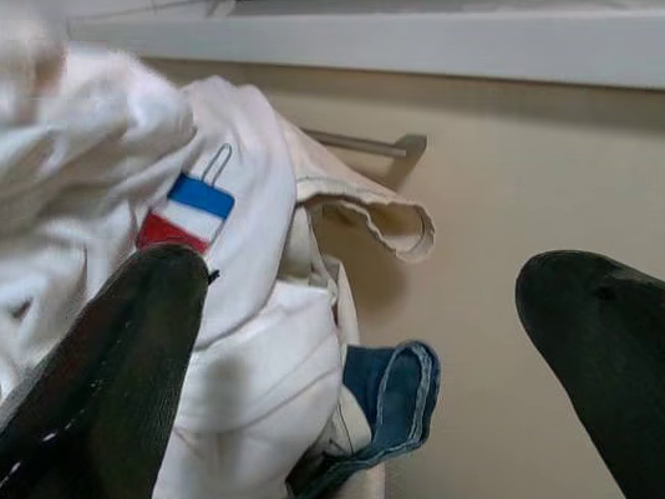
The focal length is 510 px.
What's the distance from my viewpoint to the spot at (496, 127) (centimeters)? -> 29.6 cm
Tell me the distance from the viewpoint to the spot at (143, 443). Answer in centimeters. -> 7.2 cm
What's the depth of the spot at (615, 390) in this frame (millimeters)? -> 79 mm
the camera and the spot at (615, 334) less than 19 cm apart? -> Yes
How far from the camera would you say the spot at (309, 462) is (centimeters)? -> 21.6 cm
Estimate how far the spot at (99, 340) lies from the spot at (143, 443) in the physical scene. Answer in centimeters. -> 1.7 cm
